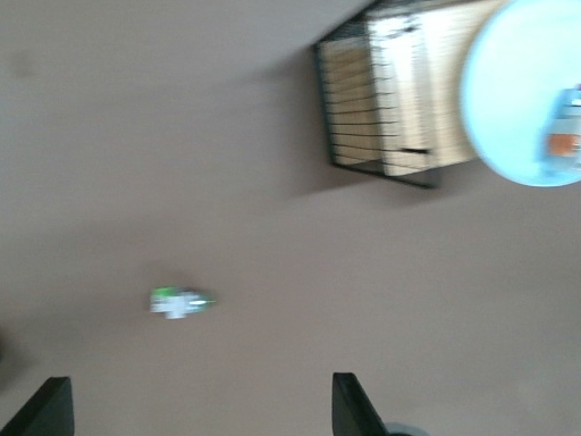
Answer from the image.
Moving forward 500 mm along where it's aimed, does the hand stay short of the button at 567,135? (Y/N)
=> N
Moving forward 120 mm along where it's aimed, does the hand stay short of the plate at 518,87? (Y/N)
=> Y
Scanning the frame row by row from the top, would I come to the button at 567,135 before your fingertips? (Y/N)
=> Y.
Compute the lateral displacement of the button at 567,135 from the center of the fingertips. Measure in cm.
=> Around 32.5 cm right.
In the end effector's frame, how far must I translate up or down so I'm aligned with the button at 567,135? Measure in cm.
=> You'd move 11.8 cm up.
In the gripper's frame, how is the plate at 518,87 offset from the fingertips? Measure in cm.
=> You'd move 27.9 cm right, 16.3 cm up and 26.3 cm forward.
